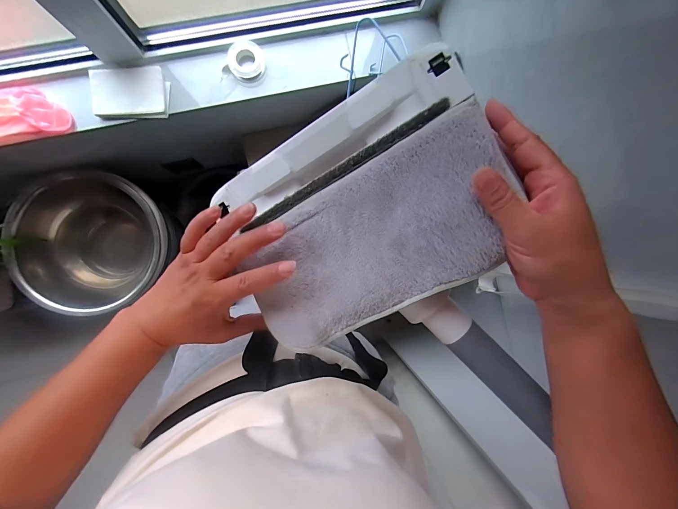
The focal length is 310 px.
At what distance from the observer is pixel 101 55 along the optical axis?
0.58m

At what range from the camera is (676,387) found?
1.165 feet

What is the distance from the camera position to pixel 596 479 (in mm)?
222

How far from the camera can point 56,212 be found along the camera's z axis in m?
0.77

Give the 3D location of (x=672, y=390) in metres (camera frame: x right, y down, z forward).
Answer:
(0.390, 0.159, 0.360)

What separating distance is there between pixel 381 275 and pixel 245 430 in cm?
15.5

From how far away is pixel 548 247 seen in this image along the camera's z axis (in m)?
0.20

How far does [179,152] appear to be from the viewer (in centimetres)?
85.8

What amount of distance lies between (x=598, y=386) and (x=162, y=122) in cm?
97.5

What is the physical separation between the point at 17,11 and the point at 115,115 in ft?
1.40

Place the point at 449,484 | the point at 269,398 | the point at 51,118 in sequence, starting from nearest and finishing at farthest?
the point at 269,398 < the point at 449,484 < the point at 51,118

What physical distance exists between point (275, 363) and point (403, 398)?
592 mm

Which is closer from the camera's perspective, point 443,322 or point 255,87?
point 443,322

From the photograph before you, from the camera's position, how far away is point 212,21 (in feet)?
2.01

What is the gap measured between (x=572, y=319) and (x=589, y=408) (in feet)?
0.21

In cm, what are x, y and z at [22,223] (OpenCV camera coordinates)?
(-74.9, -7.4, 72.7)

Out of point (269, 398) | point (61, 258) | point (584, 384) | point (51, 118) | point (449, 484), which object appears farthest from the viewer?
point (61, 258)

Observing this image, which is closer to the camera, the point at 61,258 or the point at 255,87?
the point at 255,87

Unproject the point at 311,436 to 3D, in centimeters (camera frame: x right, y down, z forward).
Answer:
(-2.1, 14.3, 24.1)

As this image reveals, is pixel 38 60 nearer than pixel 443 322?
No

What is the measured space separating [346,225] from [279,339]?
0.12m

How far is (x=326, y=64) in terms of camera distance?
64.6 centimetres

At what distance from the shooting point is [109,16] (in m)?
0.51
